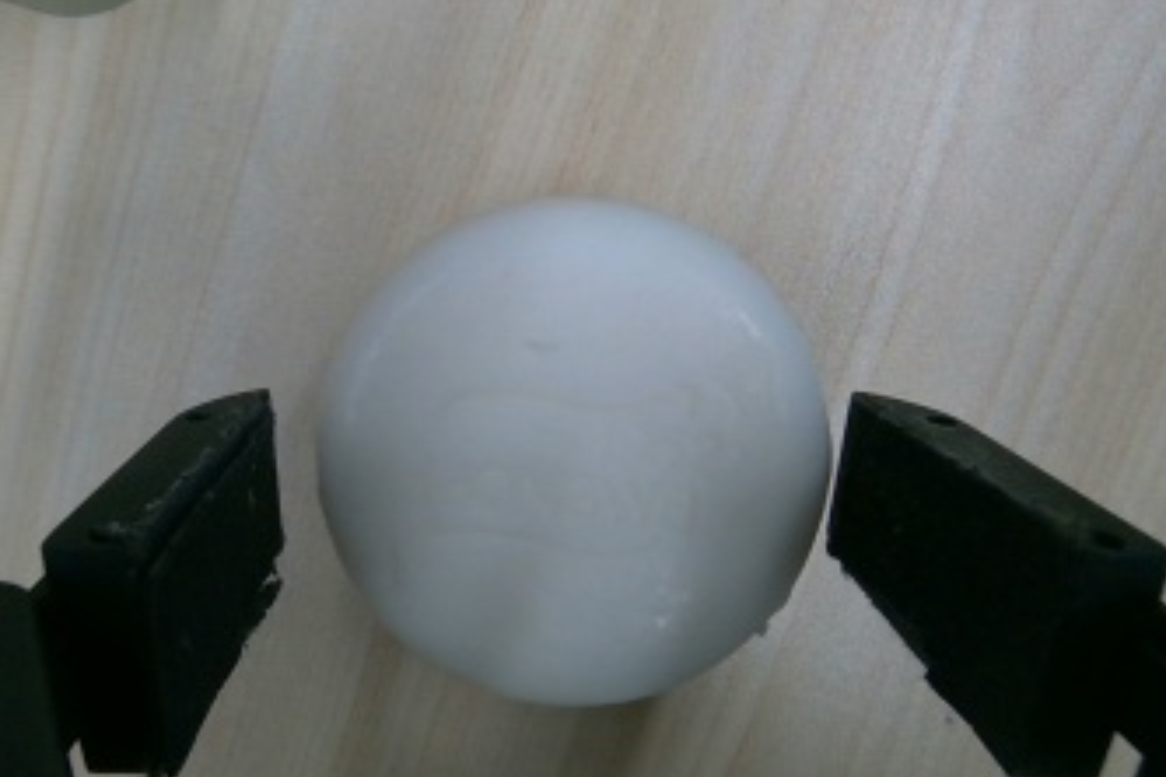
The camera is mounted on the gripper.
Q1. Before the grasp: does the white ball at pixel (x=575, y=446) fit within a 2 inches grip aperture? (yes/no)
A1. No.

